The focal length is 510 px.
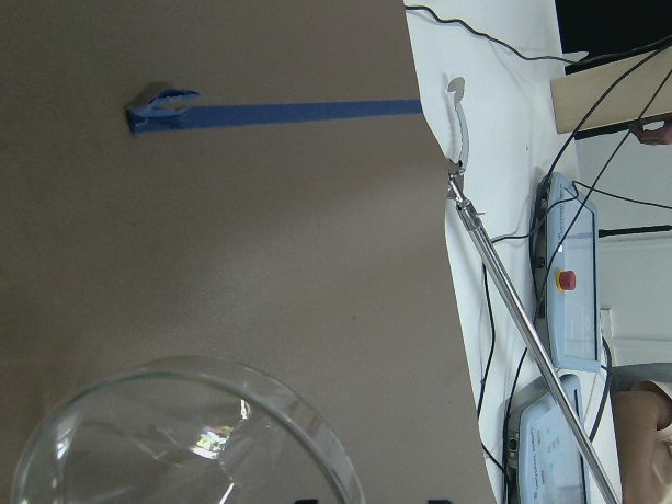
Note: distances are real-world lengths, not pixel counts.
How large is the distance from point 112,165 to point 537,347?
57.6cm

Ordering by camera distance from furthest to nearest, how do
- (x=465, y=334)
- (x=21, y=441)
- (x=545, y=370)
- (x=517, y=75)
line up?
(x=517, y=75) > (x=545, y=370) > (x=465, y=334) > (x=21, y=441)

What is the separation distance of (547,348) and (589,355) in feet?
0.497

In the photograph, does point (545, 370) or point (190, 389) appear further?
point (545, 370)

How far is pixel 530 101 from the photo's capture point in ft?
2.572

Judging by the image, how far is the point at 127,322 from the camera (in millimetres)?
201

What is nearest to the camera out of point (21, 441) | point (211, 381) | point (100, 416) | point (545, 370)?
point (21, 441)

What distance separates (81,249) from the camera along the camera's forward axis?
0.190 metres

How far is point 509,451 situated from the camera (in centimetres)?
64.6

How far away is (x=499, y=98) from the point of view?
702 mm

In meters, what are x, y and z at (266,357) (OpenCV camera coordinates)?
(-0.034, 0.052, 0.250)

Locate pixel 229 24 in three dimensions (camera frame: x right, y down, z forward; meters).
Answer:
(-0.051, -0.110, 0.247)

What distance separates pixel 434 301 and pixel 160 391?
0.211 meters

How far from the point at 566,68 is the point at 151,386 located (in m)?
0.962

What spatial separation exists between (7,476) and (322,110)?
22.4cm

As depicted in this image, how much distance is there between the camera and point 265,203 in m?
0.256

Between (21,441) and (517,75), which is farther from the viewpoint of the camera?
(517,75)

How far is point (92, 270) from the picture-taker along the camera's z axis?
19.2 cm

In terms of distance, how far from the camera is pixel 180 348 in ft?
0.710

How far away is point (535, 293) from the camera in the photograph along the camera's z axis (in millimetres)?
742

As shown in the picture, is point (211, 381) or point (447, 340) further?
point (447, 340)

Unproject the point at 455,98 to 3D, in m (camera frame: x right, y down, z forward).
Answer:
(0.141, -0.182, 0.602)

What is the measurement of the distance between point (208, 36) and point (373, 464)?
0.820ft
